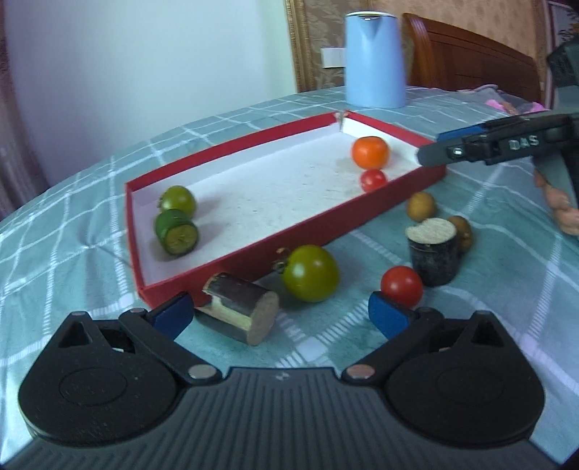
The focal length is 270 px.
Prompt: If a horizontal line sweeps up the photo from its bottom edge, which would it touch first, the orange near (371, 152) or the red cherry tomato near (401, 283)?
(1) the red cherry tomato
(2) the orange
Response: 1

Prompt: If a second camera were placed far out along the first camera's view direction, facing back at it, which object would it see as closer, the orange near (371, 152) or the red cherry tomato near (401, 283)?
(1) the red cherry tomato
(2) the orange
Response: 2

